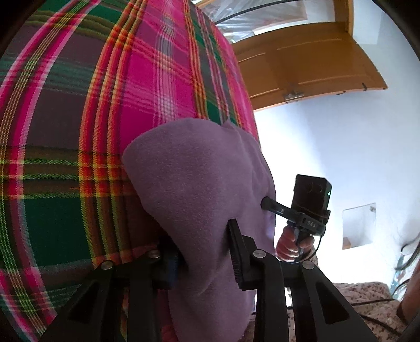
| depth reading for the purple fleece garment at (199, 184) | 11.0 centimetres. |
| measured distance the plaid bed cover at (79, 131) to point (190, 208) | 9.4 centimetres. |
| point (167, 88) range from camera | 15.7 centimetres. |
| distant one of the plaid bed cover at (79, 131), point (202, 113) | Point (202, 113). |
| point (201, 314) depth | 10.1 centimetres. |
